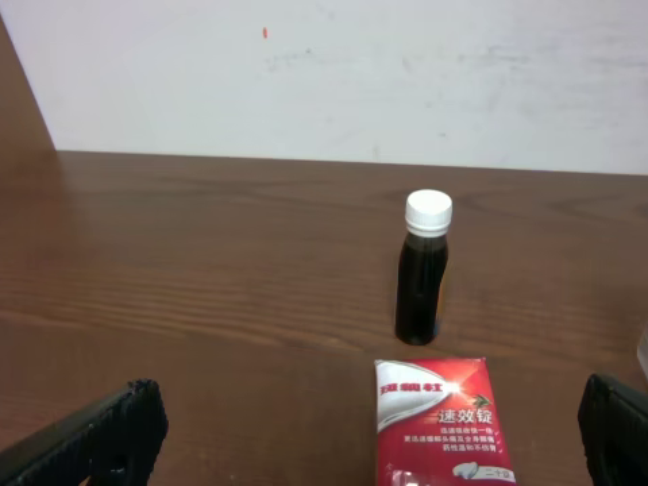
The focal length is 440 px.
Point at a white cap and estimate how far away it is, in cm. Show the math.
Location: (429, 203)
Opposite edges: (428, 189), (428, 236)
Span in pixels = 236 − 189 = 47 px
Actual span ≈ 3.2 cm
Distance from the camera = focal length × actual span ÷ span in pixels = 440 × 3.2 ÷ 47 = 30.0 cm
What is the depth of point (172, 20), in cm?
54.5
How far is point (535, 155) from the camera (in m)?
0.577
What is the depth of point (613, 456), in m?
0.083
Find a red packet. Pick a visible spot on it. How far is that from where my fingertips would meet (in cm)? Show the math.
Where the fingertips would meet: pixel (358, 399), depth ≈ 9.5 cm
Red packet: pixel (442, 443), depth ≈ 22.4 cm
Forward = object depth − fingertip depth = 22.4 − 9.5 = 12.9 cm
Right of the fingertips ≈ 4.2 cm
Down from the fingertips ≈ 6.9 cm
Distance = √(forward² + right² + down²) = √(12.9² + 4.2² + 6.9²) = 15.2 cm
